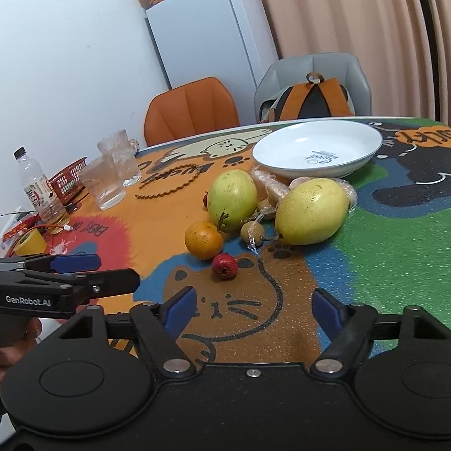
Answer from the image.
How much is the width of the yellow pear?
About 7.7 centimeters, judging by the image.
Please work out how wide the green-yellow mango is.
6.7 centimeters, roughly.
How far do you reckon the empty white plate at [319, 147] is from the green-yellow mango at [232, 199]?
They're about 23.1 centimeters apart.
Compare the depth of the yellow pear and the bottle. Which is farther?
The bottle is further.
